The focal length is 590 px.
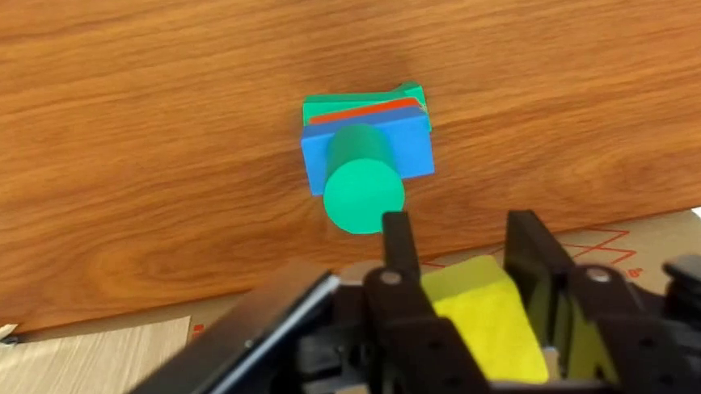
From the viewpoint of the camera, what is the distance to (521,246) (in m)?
0.156

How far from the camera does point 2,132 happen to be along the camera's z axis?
38.8cm

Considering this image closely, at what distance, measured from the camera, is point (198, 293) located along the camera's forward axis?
42.8cm

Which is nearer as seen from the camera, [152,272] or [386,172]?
[386,172]

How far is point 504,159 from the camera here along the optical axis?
1.313ft

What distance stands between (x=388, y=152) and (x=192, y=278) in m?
0.229

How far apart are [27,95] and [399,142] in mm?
253

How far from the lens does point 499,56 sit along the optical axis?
37.8 cm

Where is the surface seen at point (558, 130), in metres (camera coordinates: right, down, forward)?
(0.140, -0.045, 0.394)

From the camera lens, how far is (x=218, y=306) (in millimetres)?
428

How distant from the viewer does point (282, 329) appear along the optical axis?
11.0cm

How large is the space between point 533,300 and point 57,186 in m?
0.351

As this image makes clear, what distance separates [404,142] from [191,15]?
176mm

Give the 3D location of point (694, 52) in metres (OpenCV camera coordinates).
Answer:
(0.225, -0.095, 0.379)

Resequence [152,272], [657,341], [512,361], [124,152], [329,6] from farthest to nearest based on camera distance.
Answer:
[152,272]
[124,152]
[329,6]
[512,361]
[657,341]

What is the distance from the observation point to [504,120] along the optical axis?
1.285 ft

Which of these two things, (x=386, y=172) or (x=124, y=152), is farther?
(x=124, y=152)

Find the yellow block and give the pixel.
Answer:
(491,329)
